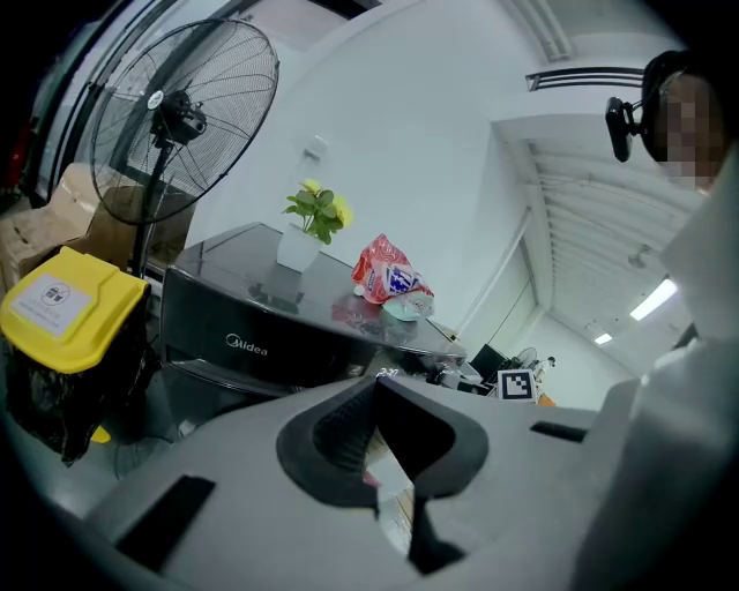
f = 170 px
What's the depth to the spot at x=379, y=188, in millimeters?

approximately 875 millimeters

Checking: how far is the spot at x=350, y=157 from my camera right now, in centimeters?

approximately 74.5 centimeters

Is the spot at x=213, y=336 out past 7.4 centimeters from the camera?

yep

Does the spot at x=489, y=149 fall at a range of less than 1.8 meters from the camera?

yep

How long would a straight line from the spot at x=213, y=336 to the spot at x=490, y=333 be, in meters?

approximately 3.314 meters

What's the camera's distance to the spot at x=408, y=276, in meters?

approximately 0.381 meters

